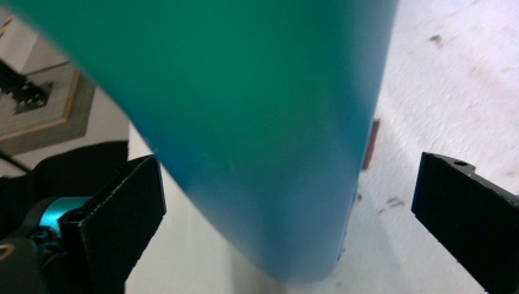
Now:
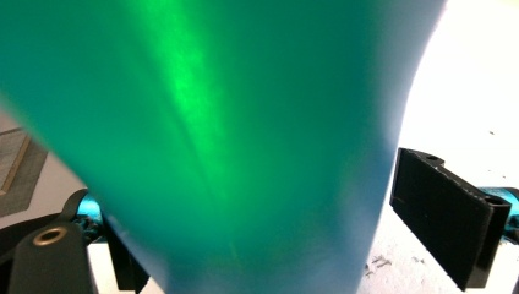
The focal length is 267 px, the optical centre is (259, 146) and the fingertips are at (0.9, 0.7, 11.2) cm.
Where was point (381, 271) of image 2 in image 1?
[393, 210]
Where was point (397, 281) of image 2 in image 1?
[407, 220]
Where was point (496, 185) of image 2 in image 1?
out of view
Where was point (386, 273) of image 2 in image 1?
[398, 212]
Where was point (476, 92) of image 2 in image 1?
out of view
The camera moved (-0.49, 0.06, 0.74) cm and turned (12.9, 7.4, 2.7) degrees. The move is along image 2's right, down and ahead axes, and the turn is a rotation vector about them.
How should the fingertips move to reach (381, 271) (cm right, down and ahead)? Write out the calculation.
Same point in image 1: (393, 210)
Lens distortion: small
With the camera's turn undone = (393, 210) rotated by (-12.9, -7.4, -2.7) degrees = (365, 267)
Shift in x = 365 - 381 = -16 px
Pixels from centre = 365 - 259 = 106 px
Depth = (focal length · move right - pixels from centre · move ahead) / shift = (267 · (-0.49) - 106 · 0.74) / (-16) = (-130.83 - 78.44) / (-16) = -209.27 / (-16) = 13.1 cm
Right of the camera = (x - centre x) · depth / focal length = (381 - 259) · 13.1 / 267 = 6.0 cm
Down from the camera = (y - centre y) · depth / focal length = (271 - 146) · 13.1 / 267 = 6.1 cm
Offset = (right, down, depth) - fingertips = (6.0, 6.1, 13.1) - (0.9, 0.7, 11.2) = (5.1, 5.4, 1.9) cm
Between the fingers? no
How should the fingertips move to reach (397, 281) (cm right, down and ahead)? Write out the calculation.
Same point in image 1: (407, 220)
Lens distortion: small
With the camera's turn undone = (407, 220) rotated by (-12.9, -7.4, -2.7) degrees = (380, 276)
Shift in x = 380 - 397 = -17 px
Pixels from centre = 380 - 259 = 121 px
Depth = (focal length · move right - pixels from centre · move ahead) / shift = (267 · (-0.49) - 121 · 0.74) / (-17) = (-130.83 - 89.54) / (-17) = -220.37 / (-17) = 13.0 cm
Right of the camera = (x - centre x) · depth / focal length = (397 - 259) · 13.0 / 267 = 6.7 cm
Down from the camera = (y - centre y) · depth / focal length = (281 - 146) · 13.0 / 267 = 6.6 cm
Offset = (right, down, depth) - fingertips = (6.7, 6.6, 13.0) - (0.9, 0.7, 11.2) = (5.8, 5.9, 1.8) cm
Between the fingers? no
